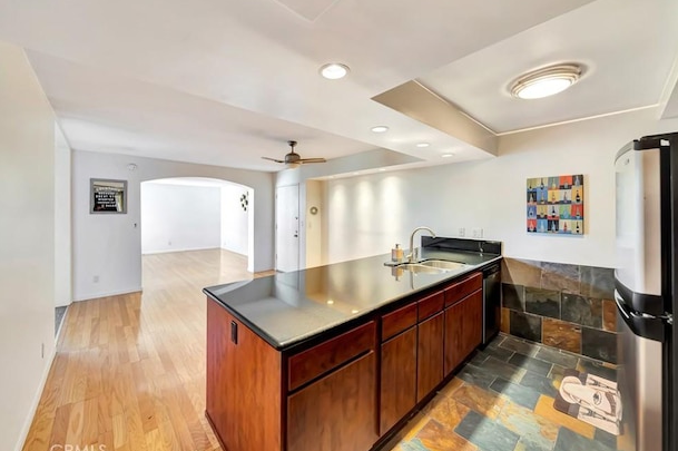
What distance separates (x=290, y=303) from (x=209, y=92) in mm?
1302

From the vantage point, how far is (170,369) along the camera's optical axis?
2.49 metres

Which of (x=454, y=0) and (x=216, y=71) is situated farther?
(x=216, y=71)

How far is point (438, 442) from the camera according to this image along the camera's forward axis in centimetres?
175

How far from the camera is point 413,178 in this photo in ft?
13.7

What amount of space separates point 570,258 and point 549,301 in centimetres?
49

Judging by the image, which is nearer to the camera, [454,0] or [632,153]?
[454,0]

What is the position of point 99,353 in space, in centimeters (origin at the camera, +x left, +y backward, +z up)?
(240, -273, -128)

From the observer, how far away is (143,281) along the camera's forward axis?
5.60 metres

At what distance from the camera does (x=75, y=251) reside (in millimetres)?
4264

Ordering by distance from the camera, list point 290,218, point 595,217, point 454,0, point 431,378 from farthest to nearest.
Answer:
point 290,218, point 595,217, point 431,378, point 454,0

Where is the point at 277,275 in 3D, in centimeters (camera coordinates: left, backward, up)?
(51, -230, -42)

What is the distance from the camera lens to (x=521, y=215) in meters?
3.15

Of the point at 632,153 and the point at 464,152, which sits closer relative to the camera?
the point at 632,153

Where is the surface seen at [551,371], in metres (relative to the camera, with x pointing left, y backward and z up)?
(-1.89, -2.55, -1.30)

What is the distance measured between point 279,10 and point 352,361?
1.56m

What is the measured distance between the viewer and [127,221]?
474 centimetres

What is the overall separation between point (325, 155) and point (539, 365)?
3855 mm

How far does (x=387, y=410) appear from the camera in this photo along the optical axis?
1666 mm

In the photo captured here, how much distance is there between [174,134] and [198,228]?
6963mm

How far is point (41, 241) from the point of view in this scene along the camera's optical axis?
6.86 feet

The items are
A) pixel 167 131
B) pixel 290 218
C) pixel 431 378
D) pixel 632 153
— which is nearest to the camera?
pixel 632 153

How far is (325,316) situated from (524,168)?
2.94 metres
